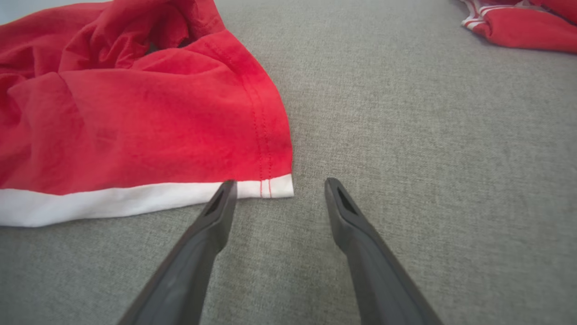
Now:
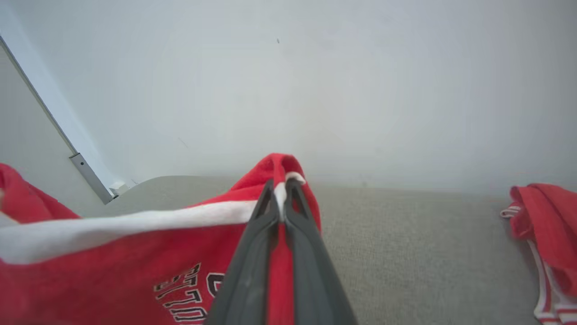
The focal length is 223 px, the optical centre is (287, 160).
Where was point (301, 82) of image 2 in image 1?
out of view
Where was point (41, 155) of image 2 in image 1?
out of view
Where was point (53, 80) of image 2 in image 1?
out of view
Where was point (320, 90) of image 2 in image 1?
out of view
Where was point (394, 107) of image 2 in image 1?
out of view
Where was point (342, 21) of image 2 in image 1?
out of view
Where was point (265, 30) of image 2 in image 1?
out of view
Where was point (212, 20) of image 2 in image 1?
out of view
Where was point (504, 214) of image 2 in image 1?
out of view
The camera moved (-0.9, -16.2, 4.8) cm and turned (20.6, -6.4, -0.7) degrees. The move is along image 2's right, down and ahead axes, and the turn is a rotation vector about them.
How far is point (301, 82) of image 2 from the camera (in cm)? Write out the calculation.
Match in image 1: out of view, so can't triangulate
Depth ≈ 41.0 cm
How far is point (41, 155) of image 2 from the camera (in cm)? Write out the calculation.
Match in image 1: out of view, so can't triangulate
Depth ≈ 76.0 cm
